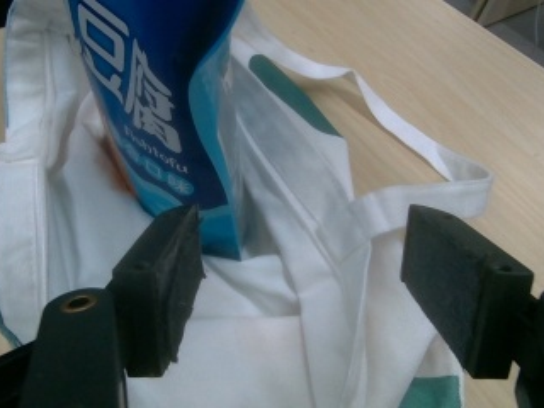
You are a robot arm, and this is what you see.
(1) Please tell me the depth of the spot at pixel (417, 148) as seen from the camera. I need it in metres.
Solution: Around 0.321 metres.
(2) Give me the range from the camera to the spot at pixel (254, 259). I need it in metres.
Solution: It's roughly 0.225 metres from the lens.
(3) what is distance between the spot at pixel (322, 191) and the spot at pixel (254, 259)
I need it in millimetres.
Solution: That's roughly 58 millimetres.
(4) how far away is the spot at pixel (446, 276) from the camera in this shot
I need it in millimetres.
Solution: Approximately 82 millimetres.
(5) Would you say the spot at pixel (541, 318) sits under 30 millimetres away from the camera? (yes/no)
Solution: no
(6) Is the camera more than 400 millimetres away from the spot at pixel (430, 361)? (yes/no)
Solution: no
